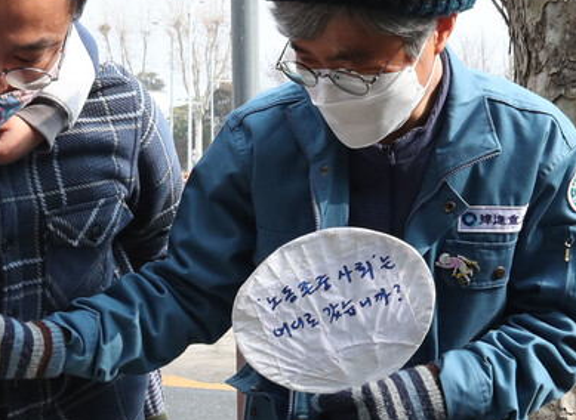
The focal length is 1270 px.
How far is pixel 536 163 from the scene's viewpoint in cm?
194

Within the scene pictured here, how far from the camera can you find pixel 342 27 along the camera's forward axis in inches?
72.5

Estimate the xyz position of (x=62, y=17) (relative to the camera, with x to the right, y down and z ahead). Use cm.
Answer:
(-33, -29, 188)

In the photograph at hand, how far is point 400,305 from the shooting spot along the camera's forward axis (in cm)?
188

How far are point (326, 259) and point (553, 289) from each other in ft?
1.10

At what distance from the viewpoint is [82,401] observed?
2.11 meters

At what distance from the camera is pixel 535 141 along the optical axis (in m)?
1.95

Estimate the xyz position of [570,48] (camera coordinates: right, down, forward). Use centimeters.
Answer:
(63, -36, 303)

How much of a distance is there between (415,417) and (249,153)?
507 millimetres

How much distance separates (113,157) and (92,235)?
0.44ft

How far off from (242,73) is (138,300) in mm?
1915

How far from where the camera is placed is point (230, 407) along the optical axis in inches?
374

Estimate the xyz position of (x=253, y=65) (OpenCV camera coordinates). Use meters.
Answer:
(-0.10, -0.43, 3.82)

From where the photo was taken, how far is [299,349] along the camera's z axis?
1.92 metres

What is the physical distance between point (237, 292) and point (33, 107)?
44 cm

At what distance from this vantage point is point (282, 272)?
6.30ft

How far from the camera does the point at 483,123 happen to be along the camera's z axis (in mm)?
1941

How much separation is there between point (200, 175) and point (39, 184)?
26cm
